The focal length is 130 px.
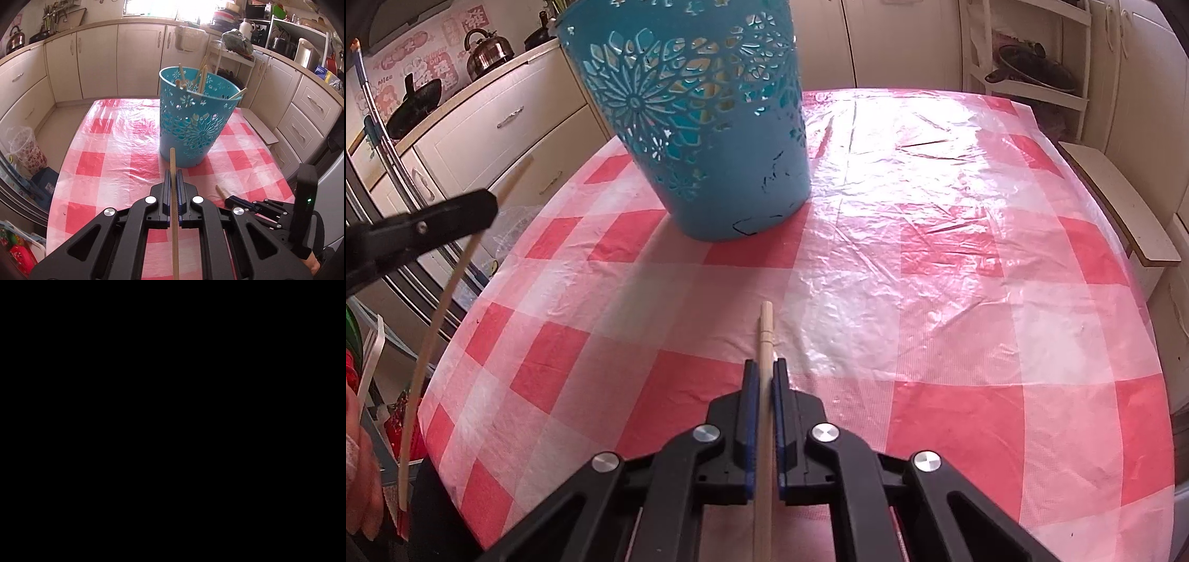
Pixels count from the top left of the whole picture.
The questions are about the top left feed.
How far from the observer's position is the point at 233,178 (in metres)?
0.247

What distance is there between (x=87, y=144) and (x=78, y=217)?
0.527 ft

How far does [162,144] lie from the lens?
24.5cm

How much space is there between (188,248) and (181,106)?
0.199 m

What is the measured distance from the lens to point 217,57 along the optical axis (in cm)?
78.7

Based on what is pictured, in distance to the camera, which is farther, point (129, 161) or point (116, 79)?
point (116, 79)

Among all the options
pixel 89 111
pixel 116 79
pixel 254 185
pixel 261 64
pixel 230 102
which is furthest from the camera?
pixel 116 79

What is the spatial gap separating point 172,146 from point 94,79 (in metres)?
1.126

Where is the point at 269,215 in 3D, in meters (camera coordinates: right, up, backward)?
(0.156, -0.121, -0.141)

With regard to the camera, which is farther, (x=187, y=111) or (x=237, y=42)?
(x=237, y=42)

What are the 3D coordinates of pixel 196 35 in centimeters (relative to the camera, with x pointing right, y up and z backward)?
(18.1, 73.6, -71.1)

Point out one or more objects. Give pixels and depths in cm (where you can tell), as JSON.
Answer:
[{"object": "wooden chopstick", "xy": [173, 194]}, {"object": "teal plastic basket", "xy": [193, 129], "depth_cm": 17.6}]

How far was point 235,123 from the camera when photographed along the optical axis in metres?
0.394

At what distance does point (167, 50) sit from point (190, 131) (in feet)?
3.294

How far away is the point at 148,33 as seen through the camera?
30.15 inches

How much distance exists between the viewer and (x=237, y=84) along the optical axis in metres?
0.992

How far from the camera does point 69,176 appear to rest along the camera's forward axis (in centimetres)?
18.7

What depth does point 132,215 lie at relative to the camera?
0.063 meters
